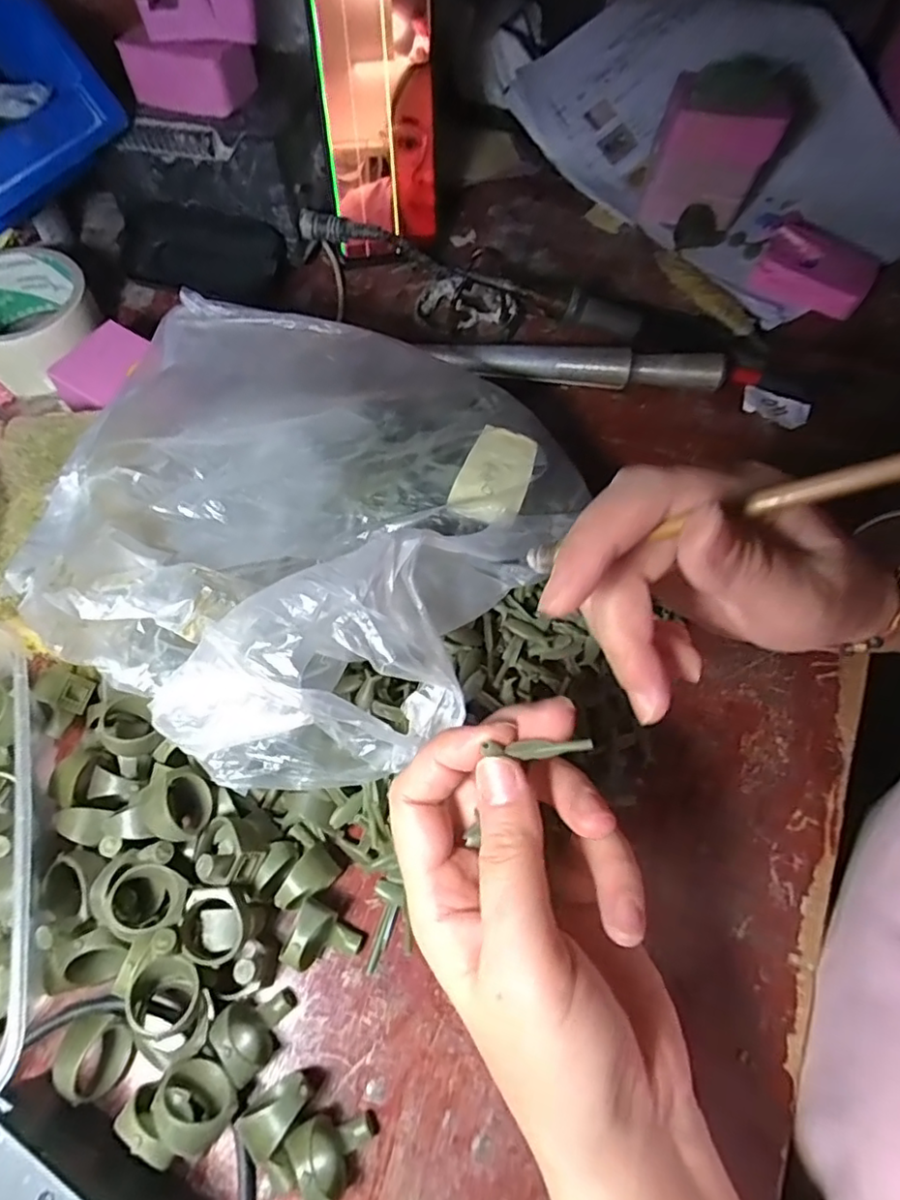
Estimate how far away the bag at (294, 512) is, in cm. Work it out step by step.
Opposite edges: (456, 365), (220, 784)
Real span ≈ 21.9 cm
Span in the image = √((456 - 220)² + (784 - 365)²) = 481 px
Focal length ≈ 610 px
Depth = focal length × real span / span in the image = 610 × 21.9 / 481 = 27.8 cm
